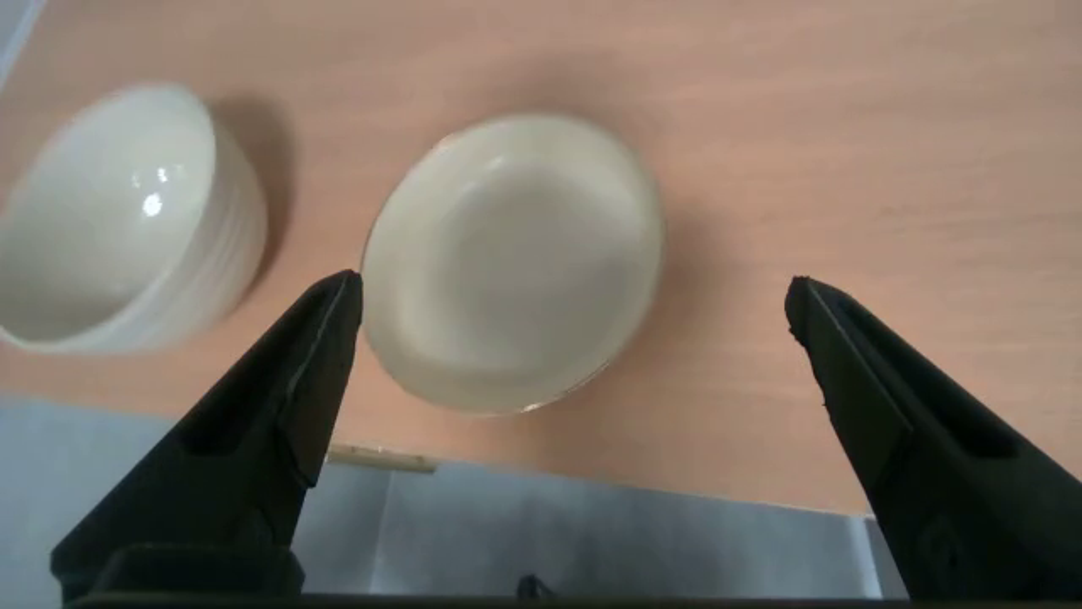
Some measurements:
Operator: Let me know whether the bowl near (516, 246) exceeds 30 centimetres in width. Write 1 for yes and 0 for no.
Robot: 0
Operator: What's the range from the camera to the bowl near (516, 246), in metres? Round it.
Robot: Roughly 0.28 metres from the viewpoint.
